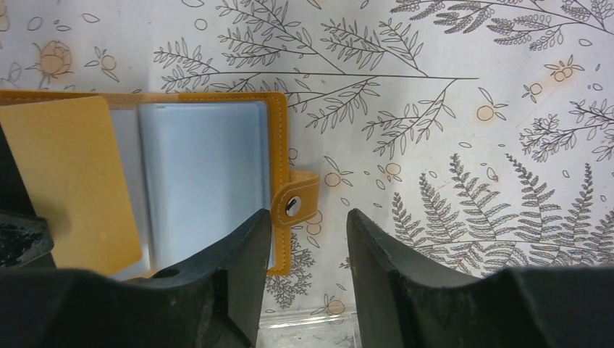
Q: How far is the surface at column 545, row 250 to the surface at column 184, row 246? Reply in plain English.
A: As the crow flies, the surface at column 545, row 250 to the surface at column 184, row 246 is 207 mm.
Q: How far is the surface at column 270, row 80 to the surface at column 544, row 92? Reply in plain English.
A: As the crow flies, the surface at column 270, row 80 to the surface at column 544, row 92 is 144 mm.
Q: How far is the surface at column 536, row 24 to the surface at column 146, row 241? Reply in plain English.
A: As the crow flies, the surface at column 536, row 24 to the surface at column 146, row 241 is 240 mm.
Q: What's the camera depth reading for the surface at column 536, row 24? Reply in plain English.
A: The surface at column 536, row 24 lies at roughly 156 mm from the camera.
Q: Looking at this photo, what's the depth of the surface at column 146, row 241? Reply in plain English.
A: In camera coordinates, the surface at column 146, row 241 has a depth of 181 mm.
